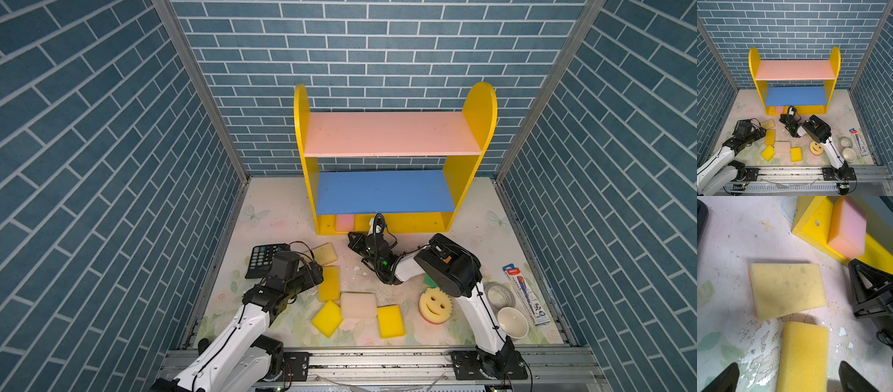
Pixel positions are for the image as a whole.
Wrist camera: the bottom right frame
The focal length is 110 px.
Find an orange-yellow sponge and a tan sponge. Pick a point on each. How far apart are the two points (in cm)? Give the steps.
Orange-yellow sponge: pixel (803, 357), depth ≈ 15.0 cm
Tan sponge: pixel (787, 289), depth ≈ 15.7 cm
Difference in the image plane ≈ 8.9 cm
Depth difference = 15.7 − 15.0 = 0.7 cm
Total distance = √(difference in the image plane² + depth difference²) = √(8.9² + 0.7²) = 8.9 cm
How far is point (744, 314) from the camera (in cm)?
14.9
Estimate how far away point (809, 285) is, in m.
0.17
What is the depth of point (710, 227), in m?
0.14
